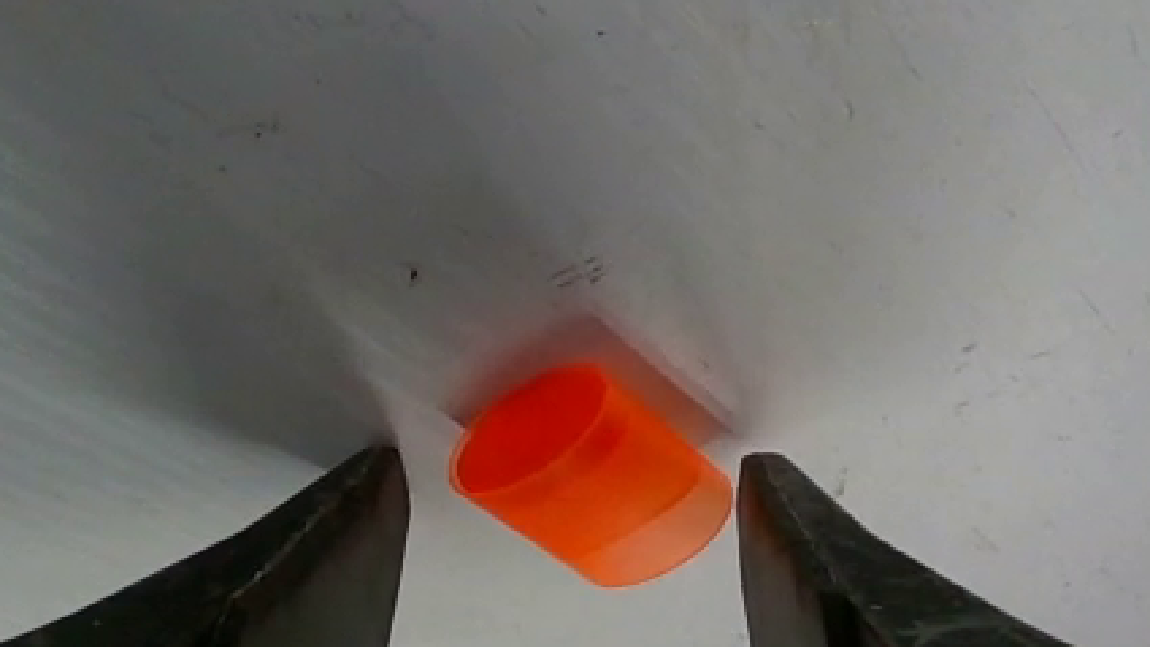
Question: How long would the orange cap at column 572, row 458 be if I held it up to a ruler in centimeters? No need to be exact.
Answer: 3

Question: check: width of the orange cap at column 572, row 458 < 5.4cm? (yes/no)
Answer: Yes

